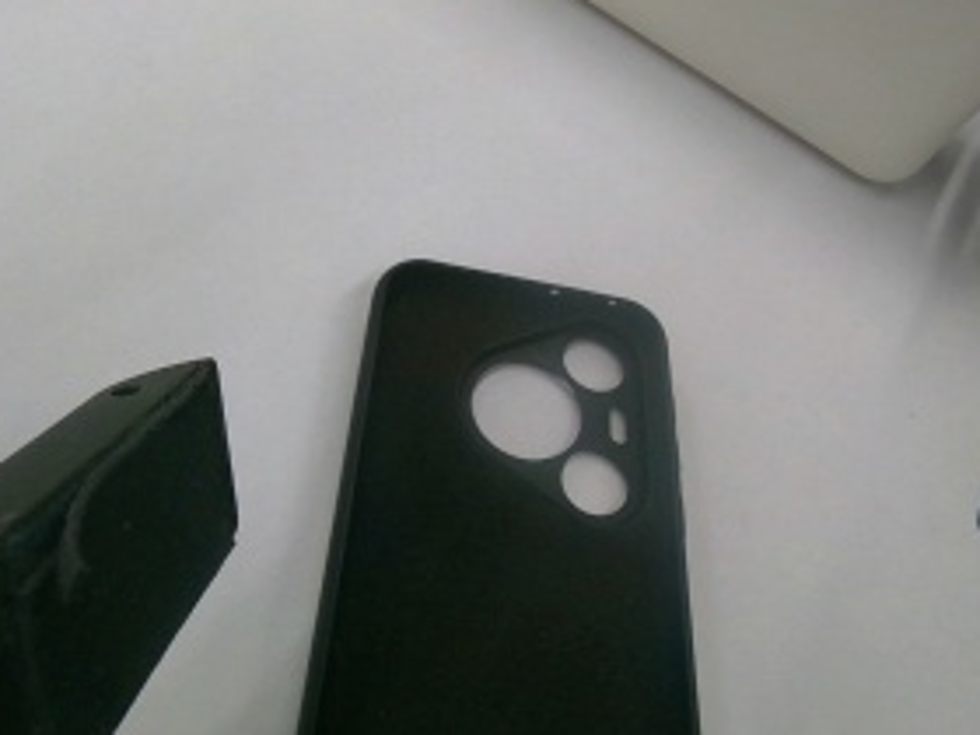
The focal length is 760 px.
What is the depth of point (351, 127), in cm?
23.2
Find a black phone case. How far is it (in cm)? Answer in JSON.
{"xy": [502, 663], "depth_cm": 15.6}
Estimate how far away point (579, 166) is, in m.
0.252
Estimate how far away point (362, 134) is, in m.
0.232
